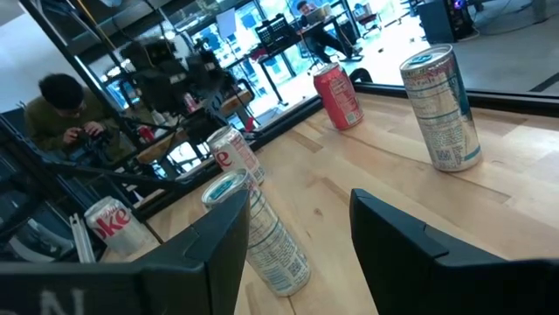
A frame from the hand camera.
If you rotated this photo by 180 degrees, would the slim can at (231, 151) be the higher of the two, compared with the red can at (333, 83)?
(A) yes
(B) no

(A) yes

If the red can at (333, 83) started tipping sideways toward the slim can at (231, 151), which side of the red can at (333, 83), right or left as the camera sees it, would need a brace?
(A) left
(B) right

(A) left

